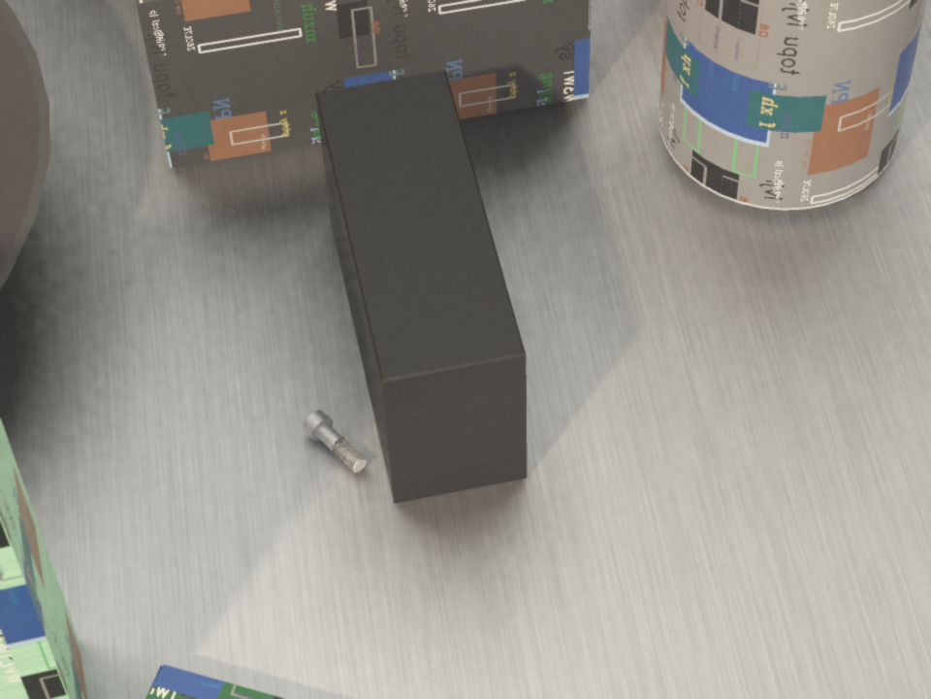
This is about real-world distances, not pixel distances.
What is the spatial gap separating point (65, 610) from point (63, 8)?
242 mm

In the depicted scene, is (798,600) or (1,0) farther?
(1,0)

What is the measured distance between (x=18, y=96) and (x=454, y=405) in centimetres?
17.5

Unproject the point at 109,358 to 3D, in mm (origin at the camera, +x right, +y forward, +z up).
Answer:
(-103, 620, -3)

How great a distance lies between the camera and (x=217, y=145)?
65.8 centimetres

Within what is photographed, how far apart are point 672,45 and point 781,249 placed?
0.069 m

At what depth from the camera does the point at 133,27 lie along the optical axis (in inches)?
27.54

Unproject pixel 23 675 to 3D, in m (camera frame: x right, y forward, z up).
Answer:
(-0.101, 0.491, -0.074)

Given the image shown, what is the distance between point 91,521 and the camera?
58.7cm

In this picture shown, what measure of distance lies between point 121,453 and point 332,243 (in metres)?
0.094

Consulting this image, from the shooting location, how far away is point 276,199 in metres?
0.654

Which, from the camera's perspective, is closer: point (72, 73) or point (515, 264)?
point (515, 264)

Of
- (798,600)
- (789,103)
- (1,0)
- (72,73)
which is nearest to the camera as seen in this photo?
(798,600)

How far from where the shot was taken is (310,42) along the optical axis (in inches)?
24.84

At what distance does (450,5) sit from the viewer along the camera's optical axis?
63.1 centimetres

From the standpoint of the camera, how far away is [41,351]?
62.2 cm

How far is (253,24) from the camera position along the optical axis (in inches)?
24.44

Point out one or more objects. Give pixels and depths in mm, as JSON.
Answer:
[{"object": "block", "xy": [424, 287], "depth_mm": 558}]
